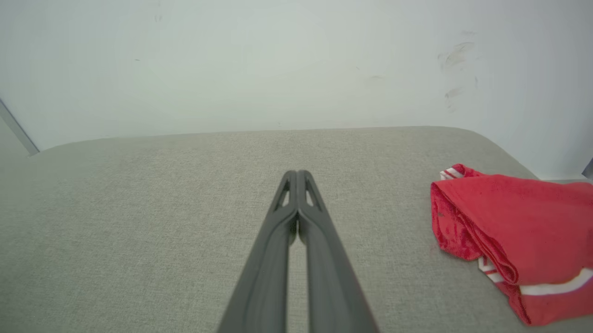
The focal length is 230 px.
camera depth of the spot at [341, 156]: 390 millimeters
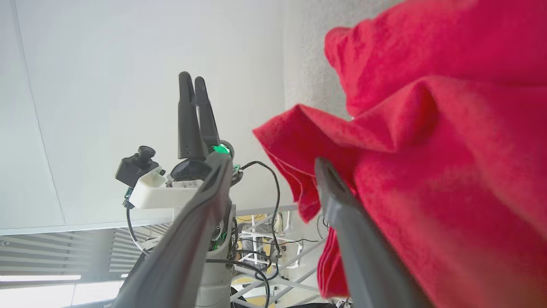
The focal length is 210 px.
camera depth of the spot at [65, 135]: 628 millimeters
